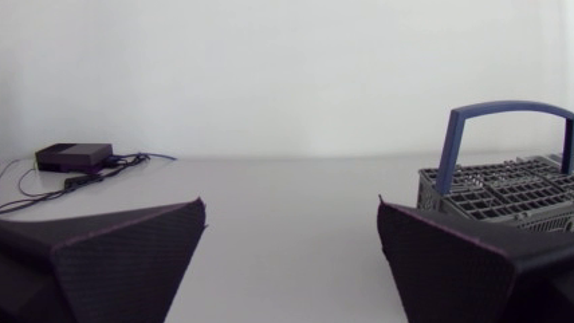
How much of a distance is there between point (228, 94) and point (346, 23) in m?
0.36

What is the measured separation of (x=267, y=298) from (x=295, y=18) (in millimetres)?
651

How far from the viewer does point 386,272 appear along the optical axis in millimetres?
351

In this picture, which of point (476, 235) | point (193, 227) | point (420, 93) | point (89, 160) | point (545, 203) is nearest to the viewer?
point (476, 235)

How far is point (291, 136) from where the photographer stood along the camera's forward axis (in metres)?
0.81

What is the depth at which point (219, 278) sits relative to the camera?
0.36 m

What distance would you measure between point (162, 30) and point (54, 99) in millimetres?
481

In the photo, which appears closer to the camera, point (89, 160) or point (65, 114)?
point (89, 160)

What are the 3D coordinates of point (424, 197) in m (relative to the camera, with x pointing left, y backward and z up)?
(-0.160, -0.330, -0.045)

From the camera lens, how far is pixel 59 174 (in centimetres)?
67.1

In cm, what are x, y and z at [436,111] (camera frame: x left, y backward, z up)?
(-42.2, -77.8, 13.4)

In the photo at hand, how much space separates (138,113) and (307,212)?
586 millimetres

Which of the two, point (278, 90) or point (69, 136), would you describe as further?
point (69, 136)

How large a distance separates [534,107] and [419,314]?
1.044 feet

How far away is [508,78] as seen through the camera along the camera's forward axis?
2.411ft

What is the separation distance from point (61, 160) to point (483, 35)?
4.143 ft

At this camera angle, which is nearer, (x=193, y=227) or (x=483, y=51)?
(x=193, y=227)

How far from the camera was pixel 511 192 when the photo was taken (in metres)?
0.27

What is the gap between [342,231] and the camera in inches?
18.13

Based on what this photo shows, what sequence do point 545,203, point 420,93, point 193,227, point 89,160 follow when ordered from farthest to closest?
point 420,93 → point 89,160 → point 545,203 → point 193,227

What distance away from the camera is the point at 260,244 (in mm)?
432

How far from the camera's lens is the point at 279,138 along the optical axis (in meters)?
0.81

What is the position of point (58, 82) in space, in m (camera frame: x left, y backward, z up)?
(0.764, -0.775, 0.237)
